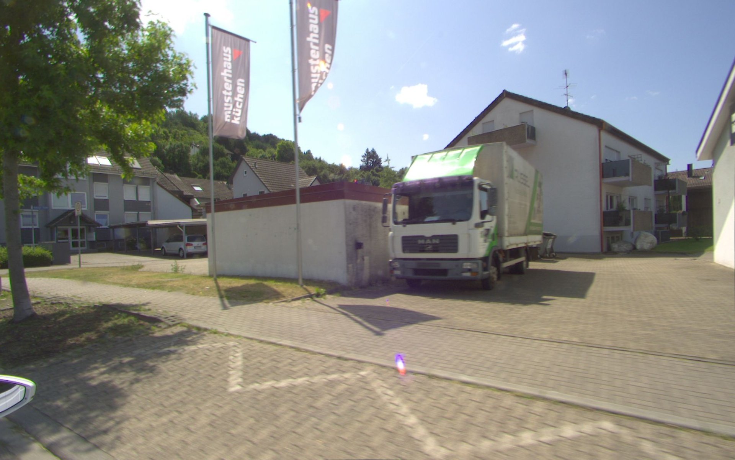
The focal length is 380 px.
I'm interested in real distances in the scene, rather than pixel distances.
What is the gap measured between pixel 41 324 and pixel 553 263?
1720 cm

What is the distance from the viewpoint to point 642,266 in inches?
578

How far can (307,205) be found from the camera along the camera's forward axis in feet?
32.5

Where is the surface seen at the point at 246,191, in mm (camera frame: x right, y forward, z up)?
(-12548, 38808, 4561)

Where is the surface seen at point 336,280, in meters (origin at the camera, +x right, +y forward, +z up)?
(-0.80, 9.45, -1.05)

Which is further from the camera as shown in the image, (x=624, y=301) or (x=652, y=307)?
(x=624, y=301)

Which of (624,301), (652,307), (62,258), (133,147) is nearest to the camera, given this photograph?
(652,307)

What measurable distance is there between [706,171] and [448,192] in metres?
75.8

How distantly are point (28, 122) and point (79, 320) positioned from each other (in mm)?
2971

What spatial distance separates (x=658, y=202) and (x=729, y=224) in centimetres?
2383

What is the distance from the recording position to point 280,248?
10486mm

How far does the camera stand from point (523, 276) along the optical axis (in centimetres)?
1196

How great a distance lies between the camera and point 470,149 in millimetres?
9315

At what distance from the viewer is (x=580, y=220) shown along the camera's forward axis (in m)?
22.8

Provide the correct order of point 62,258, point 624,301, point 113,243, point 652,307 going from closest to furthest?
1. point 652,307
2. point 624,301
3. point 62,258
4. point 113,243

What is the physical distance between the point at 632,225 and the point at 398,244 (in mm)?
18792

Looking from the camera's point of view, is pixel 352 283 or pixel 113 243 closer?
pixel 352 283

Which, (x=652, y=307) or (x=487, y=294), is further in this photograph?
(x=487, y=294)

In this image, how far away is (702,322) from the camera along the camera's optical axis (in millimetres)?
5463

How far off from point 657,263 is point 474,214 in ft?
42.0

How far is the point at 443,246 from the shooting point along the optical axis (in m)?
8.26

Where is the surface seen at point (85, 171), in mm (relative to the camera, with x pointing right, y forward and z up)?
(-5989, 7971, 1341)

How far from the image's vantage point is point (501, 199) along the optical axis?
30.6 feet
